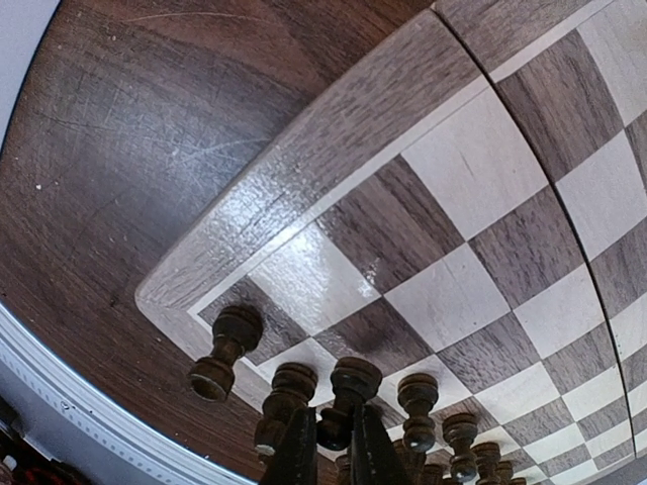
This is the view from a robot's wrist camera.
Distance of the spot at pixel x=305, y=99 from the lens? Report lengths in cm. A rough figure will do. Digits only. 10
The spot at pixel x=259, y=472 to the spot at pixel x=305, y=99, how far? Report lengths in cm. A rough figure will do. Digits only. 26
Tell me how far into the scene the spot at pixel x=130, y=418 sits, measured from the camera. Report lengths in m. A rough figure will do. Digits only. 0.22
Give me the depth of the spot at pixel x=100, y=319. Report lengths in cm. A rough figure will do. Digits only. 17
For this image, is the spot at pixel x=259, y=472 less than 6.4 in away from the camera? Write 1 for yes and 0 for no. 0
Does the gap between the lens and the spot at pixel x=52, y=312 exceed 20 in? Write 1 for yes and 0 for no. 0
